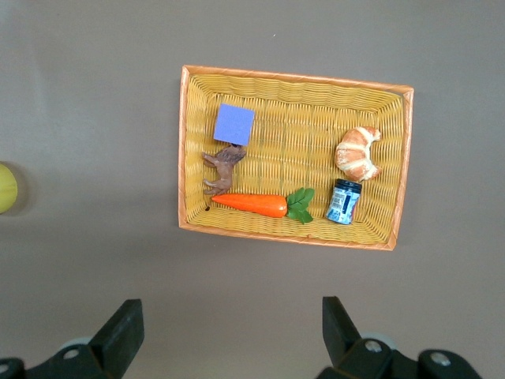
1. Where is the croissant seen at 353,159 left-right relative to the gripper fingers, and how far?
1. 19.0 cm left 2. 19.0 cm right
2.
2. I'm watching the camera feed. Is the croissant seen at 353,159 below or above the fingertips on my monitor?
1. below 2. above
2.
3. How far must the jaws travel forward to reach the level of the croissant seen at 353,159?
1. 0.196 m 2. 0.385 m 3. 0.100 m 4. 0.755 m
2.
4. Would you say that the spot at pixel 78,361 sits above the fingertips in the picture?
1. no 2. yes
1.
